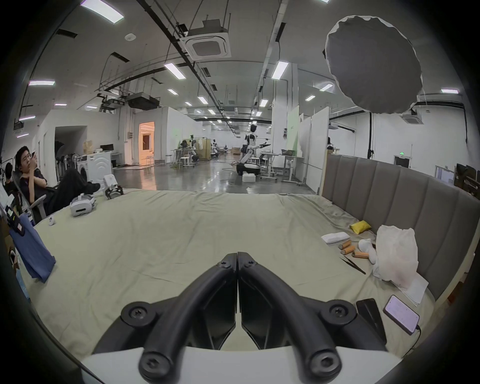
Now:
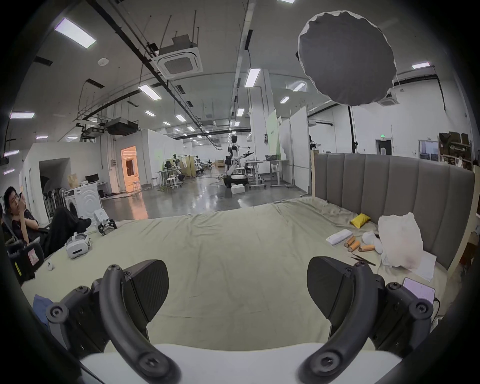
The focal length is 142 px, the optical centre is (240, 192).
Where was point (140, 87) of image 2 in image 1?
[166, 65]
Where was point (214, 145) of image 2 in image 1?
[233, 131]
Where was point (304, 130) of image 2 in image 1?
[324, 131]
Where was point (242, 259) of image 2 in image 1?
[234, 238]
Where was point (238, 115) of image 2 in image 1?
[261, 105]
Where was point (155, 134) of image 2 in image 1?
[175, 112]
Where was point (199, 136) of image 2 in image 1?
[219, 121]
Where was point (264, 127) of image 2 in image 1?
[285, 121]
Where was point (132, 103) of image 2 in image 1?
[155, 80]
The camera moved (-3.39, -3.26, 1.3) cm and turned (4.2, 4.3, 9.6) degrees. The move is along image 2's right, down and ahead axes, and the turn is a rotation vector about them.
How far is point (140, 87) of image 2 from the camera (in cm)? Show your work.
In image 1: (166, 65)
Lens distortion: too large to triangulate
Depth ≈ 268.1 cm
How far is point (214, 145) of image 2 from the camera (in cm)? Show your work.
In image 1: (233, 131)
Lens distortion: small
With the camera's turn undone = (233, 131) rotated by (-4.2, -4.3, -9.6) degrees = (214, 145)
Disparity in x = 214 - 214 = 0 px, too small to triangulate
Depth ≈ 656.0 cm
